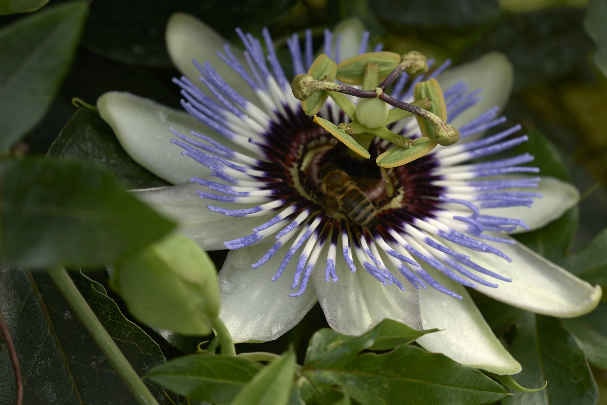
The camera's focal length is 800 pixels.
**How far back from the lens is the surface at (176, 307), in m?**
0.077 metres

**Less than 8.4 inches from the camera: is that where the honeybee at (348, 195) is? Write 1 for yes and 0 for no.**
1

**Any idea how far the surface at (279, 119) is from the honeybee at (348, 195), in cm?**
1.9 centimetres

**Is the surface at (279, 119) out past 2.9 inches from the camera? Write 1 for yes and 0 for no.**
1

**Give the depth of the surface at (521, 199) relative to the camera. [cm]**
11.1 centimetres

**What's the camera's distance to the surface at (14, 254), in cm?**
6.9 centimetres

